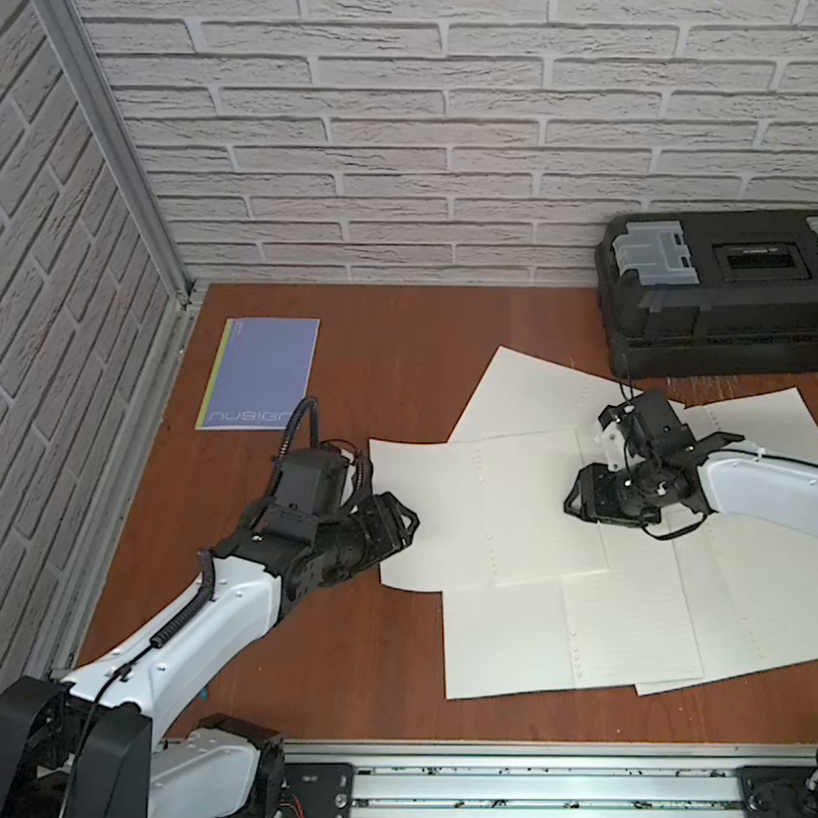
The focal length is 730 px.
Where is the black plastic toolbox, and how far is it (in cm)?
(684, 293), 99.4 cm
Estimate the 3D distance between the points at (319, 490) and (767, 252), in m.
0.711
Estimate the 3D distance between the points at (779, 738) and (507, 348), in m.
0.629
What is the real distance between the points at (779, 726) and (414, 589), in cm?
44.1
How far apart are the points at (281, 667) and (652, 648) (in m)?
0.435
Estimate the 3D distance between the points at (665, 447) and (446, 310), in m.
0.557
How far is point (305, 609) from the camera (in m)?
0.886
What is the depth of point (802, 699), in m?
0.828
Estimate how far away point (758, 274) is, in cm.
100.1
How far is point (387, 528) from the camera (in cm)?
78.0
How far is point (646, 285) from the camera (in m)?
0.994
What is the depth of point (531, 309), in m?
1.193
